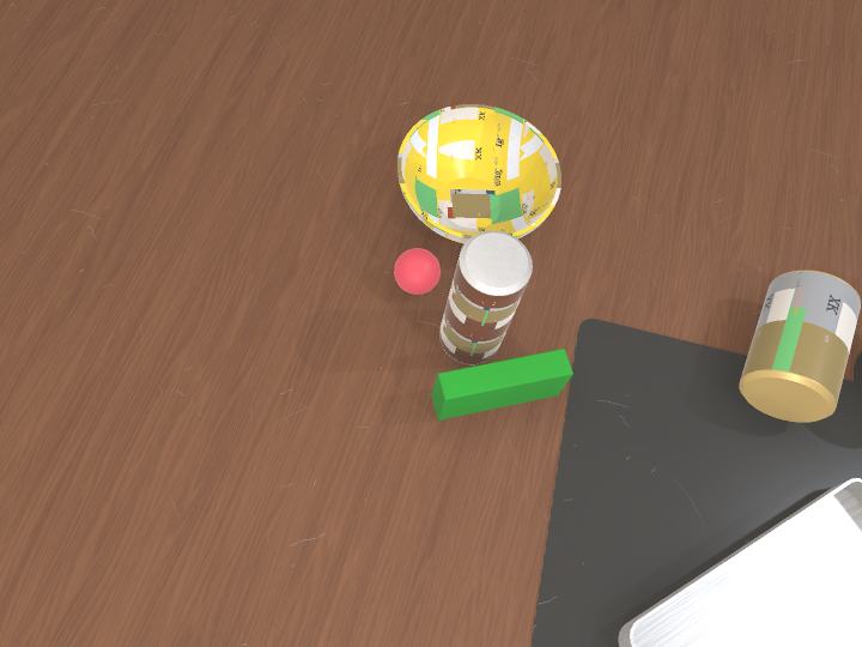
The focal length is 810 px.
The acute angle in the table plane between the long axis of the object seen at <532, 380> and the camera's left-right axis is 14°.
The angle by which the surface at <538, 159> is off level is 61°.
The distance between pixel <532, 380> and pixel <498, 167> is 23 centimetres.
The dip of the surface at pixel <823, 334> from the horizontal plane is 2°.
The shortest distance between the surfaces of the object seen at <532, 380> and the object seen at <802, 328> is 15 centimetres.
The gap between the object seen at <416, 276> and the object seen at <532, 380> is 9 centimetres.
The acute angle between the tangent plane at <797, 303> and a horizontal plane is 36°.
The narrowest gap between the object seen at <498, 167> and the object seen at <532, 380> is 10 centimetres.
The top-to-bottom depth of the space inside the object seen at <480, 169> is 5 centimetres.
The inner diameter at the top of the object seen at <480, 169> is 14 centimetres.
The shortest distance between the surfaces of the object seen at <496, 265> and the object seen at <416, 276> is 2 centimetres.
